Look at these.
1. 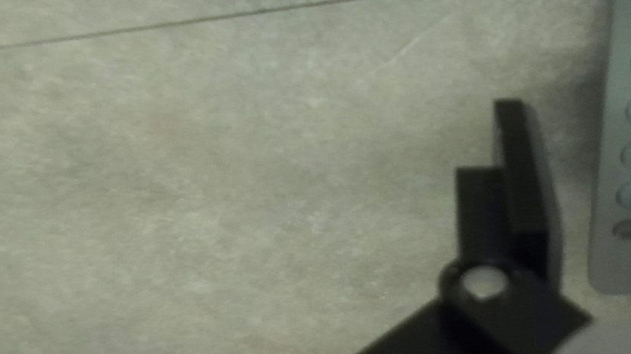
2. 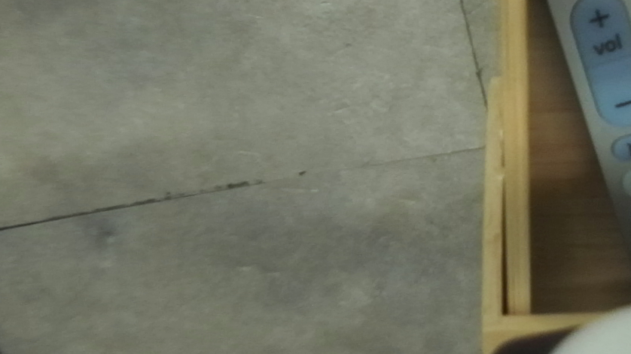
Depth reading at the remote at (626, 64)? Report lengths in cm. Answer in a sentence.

The remote at (626, 64) appears at a camera distance of 22.2cm.

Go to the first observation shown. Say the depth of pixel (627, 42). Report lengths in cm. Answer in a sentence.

Along the camera's viewing axis, pixel (627, 42) is 13.3cm out.

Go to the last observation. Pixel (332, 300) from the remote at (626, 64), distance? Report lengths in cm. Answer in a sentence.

The distance from pixel (332, 300) to the remote at (626, 64) is 26.0cm.

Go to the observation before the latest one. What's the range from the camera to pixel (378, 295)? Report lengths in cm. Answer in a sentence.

As far as I can tell, pixel (378, 295) is 25.2cm from the camera.

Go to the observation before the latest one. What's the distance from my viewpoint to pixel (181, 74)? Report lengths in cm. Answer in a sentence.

Pixel (181, 74) sits 18.8cm from the camera.

